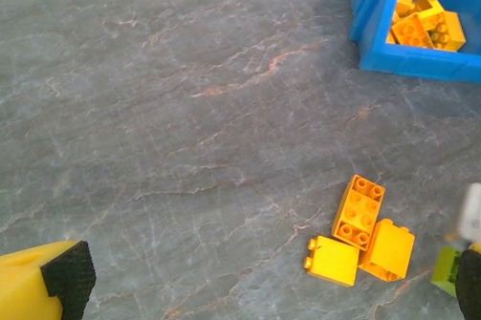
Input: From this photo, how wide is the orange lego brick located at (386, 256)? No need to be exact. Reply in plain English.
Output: A grasp on the orange lego brick located at (386, 256) requires a jaw opening of about 3 centimetres.
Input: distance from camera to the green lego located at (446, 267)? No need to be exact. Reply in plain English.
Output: From where the picture was taken, the green lego located at (446, 267) is about 32 centimetres away.
